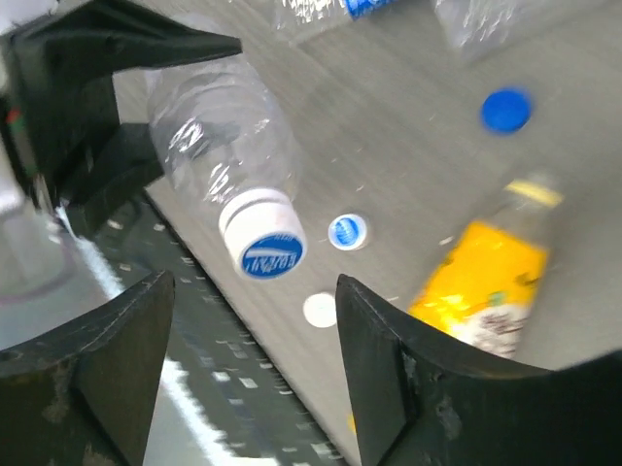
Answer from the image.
Question: If this photo were rotated 360 degrees, which side would the blue cap at (x=505, y=107) be on, left or right?
Answer: Right

Question: If a banner gradually covered the image from the bottom up, which of the blue cap at (x=505, y=107) or the blue-and-white bottle cap at (x=348, y=232) would be hidden first?
Answer: The blue-and-white bottle cap

Question: Would telling the robot to swing its gripper rightward in the camera frame send it away from it or toward it, with respect to the blue-and-white bottle cap at (x=348, y=232)?
Answer: Toward it

Question: Looking from the camera, where would a wedge on the blue cap at (x=505, y=107) stop it from drifting sideways into the blue-and-white bottle cap at (x=348, y=232), right or left?
Answer: Left

Question: Suppose the image is mirrored top-to-bottom; is the blue-and-white bottle cap at (x=348, y=232) then positioned higher in it than the blue cap at (x=505, y=107)?
Answer: Yes

